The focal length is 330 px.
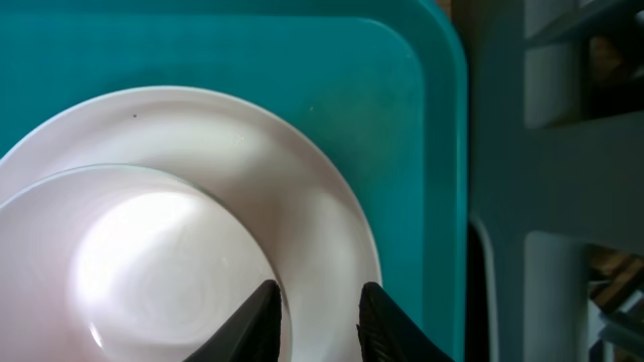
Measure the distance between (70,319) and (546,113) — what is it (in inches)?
8.17

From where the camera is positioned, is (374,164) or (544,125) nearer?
(544,125)

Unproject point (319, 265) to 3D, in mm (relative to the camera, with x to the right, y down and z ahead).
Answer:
(0, 39, 147)

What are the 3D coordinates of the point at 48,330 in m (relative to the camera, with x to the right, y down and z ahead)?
(-0.117, 0.065, 0.140)

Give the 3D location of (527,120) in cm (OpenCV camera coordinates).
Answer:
(7.3, -2.1, 11.3)

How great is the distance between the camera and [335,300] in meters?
0.15

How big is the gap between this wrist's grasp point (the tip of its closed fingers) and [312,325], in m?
0.06

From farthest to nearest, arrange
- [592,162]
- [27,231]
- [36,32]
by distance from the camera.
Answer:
[36,32] → [27,231] → [592,162]

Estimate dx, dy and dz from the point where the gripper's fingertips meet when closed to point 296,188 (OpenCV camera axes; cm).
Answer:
(-1.0, -3.1, 5.1)

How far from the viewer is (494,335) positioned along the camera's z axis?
0.13 meters

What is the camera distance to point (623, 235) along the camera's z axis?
0.267ft

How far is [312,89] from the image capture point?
0.16 meters

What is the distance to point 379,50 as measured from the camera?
0.16 metres

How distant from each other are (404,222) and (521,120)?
0.07 metres

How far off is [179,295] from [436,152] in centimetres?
13.8

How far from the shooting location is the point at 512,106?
0.12 metres

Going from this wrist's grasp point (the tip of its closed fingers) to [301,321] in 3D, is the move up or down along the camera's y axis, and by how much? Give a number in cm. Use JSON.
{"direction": "down", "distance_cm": 3.1}

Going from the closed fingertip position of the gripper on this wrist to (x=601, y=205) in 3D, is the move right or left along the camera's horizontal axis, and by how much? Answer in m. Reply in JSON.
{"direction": "right", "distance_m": 0.076}

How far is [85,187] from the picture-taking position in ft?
0.44

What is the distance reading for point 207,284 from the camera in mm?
148

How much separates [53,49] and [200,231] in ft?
0.39

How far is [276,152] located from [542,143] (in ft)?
0.33

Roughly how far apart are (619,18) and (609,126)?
1.31 inches

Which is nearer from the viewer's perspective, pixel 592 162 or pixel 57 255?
pixel 592 162

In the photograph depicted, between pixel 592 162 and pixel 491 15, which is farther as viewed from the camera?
pixel 491 15

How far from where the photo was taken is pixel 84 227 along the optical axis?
5.58 inches

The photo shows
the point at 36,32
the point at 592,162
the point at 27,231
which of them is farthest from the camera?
the point at 36,32
